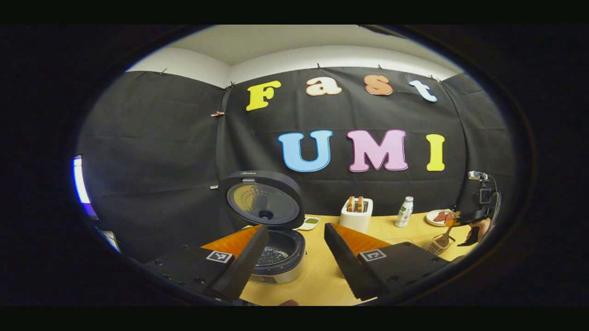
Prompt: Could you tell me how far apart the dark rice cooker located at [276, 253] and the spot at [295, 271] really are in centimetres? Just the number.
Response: 14.2

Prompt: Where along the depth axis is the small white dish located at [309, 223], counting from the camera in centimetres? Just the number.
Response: 69.7

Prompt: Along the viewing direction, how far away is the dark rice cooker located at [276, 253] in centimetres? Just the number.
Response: 40.3

